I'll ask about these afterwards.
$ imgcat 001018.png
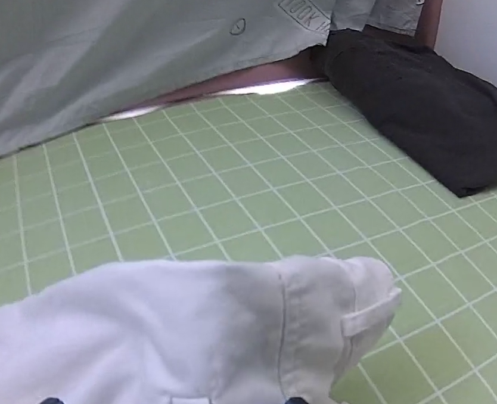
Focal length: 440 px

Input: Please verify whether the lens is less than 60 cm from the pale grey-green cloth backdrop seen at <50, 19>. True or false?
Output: true
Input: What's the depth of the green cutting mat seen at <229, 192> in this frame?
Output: 40.6 cm
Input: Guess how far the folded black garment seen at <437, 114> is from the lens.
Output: 48.9 cm
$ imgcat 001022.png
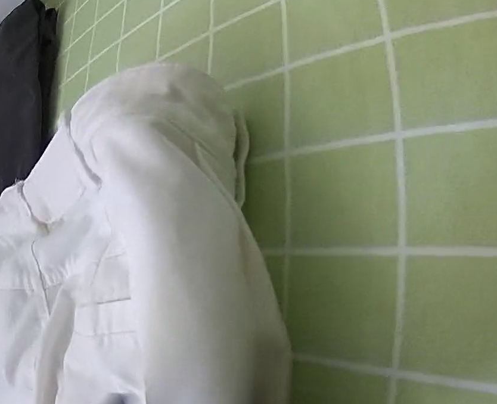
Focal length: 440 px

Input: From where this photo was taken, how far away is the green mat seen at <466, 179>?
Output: 13.3 cm
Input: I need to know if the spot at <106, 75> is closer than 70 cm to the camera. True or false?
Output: true
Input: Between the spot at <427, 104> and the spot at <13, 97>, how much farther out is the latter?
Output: 22.2 cm
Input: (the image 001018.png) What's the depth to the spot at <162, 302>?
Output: 14.5 cm
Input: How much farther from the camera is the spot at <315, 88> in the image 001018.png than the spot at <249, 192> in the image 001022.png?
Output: 41.8 cm
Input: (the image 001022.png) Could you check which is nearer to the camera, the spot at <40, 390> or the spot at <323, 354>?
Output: the spot at <323, 354>
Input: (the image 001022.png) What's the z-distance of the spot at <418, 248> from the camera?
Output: 14.1 cm
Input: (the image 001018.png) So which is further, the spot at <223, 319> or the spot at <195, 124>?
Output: the spot at <195, 124>
